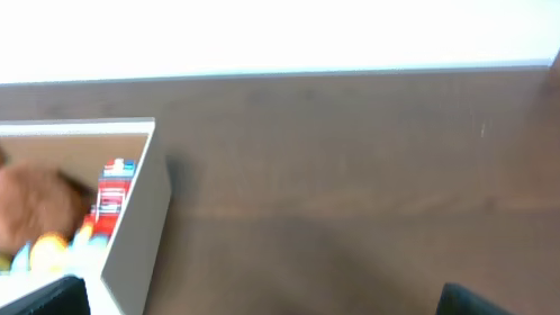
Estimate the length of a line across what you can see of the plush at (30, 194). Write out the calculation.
Physical size ≈ 7.4 cm
Edge pixels: (20, 162), (43, 234)
Apparent size = √((43 - 20)² + (234 - 162)²) = 76 px
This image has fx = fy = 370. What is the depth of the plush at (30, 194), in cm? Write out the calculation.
Distance = focal length × physical size / apparent size = 370 × 7.4 / 76 = 36.0 cm
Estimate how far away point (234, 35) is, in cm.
61.9
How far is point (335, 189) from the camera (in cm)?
44.1
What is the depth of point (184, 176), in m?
0.47
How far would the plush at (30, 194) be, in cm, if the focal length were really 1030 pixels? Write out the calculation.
Distance = focal length × physical size / apparent size = 1030 × 7.4 / 76 = 100.3 cm
